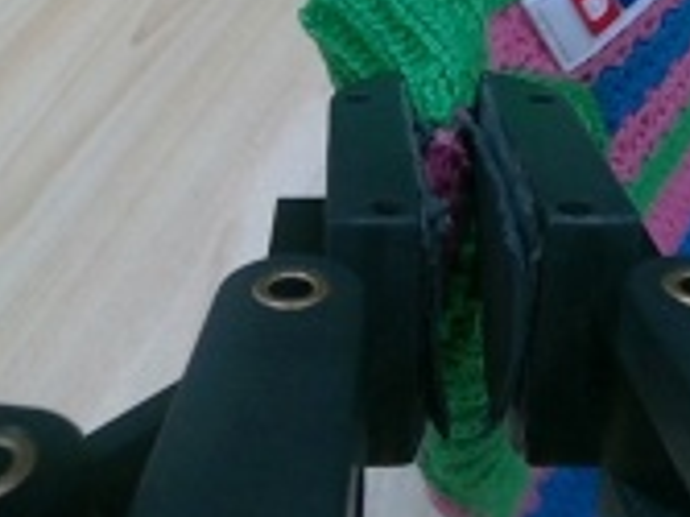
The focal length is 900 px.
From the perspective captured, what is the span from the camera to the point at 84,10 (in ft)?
0.88

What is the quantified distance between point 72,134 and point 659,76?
160 mm

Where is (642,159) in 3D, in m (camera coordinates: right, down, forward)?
(0.055, -0.018, 0.163)

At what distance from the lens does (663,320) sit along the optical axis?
0.07 metres

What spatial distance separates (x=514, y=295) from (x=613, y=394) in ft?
0.04

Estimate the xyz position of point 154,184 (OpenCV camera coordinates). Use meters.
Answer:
(-0.048, -0.019, 0.231)

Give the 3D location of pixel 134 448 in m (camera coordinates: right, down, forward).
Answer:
(-0.016, 0.014, 0.070)

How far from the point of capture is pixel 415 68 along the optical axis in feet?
0.35

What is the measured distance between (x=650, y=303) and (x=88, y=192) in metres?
0.19

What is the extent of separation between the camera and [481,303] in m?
0.10

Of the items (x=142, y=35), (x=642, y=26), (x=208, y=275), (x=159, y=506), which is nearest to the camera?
(x=159, y=506)

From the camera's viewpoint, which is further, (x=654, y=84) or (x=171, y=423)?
(x=654, y=84)

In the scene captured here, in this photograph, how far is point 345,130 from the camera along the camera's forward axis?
9.2 centimetres

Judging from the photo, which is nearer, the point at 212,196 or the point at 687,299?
the point at 687,299

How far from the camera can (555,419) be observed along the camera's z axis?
8.4 centimetres

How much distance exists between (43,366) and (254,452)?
0.17 m

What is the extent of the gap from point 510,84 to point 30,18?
213mm

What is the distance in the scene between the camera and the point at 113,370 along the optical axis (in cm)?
20.7

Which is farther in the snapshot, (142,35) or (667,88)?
(142,35)

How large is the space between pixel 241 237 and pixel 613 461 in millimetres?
146

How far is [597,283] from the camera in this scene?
7.9cm

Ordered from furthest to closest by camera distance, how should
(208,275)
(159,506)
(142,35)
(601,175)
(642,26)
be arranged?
(142,35) → (208,275) → (642,26) → (601,175) → (159,506)

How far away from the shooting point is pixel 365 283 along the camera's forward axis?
0.263 feet
